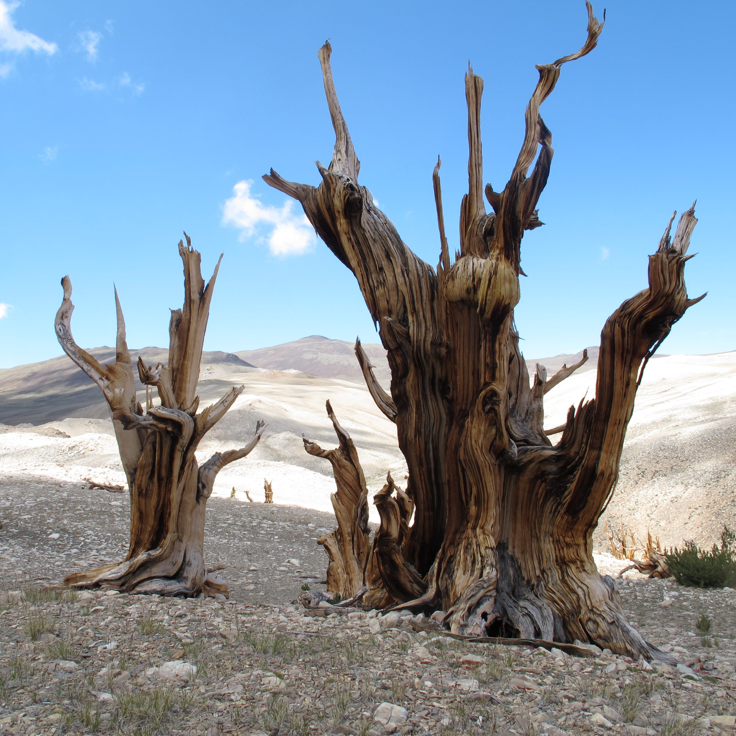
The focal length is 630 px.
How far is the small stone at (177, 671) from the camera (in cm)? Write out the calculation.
Endpoints: (157, 669), (197, 671)
Real size ≈ 21.9 cm
Apparent size = √((197 − 157)² + (671 − 669)²) = 40 px
Depth = focal length × real size / apparent size = 630 × 21.9 / 40 = 344.9 cm
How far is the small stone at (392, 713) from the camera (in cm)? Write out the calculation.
Endpoints: (373, 714), (407, 714)
Real size ≈ 16.3 cm
Apparent size = 407 − 373 = 34 px
Depth = focal length × real size / apparent size = 630 × 16.3 / 34 = 302.0 cm
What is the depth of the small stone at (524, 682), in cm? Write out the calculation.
Endpoints: (509, 681), (539, 686)
Real size ≈ 16.9 cm
Apparent size = √((539 − 509)² + (686 − 681)²) = 30 px
Depth = focal length × real size / apparent size = 630 × 16.9 / 30 = 354.9 cm
